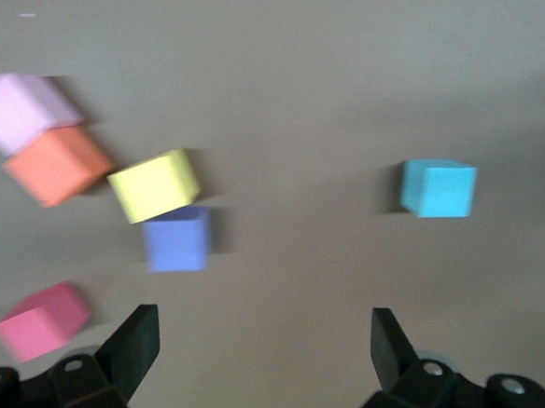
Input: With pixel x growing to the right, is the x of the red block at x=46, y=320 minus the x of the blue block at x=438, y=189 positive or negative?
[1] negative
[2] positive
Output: [1]
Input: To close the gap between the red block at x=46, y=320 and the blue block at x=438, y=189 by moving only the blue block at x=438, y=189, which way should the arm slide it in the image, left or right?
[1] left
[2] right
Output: [1]
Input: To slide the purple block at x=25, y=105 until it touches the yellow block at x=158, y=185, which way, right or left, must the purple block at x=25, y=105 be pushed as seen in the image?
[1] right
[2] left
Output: [1]
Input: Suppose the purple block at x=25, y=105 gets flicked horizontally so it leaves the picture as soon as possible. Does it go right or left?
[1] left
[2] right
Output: [1]
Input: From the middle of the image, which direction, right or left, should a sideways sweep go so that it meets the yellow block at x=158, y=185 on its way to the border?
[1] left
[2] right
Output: [1]
